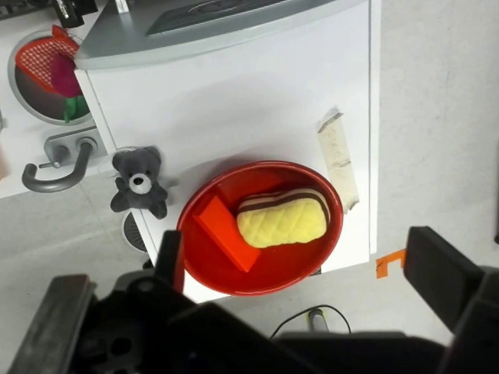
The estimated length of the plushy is 3 inches.
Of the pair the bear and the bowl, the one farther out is the bowl.
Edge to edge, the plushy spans 2 inches.
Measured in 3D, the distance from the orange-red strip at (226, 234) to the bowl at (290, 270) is 3 inches.
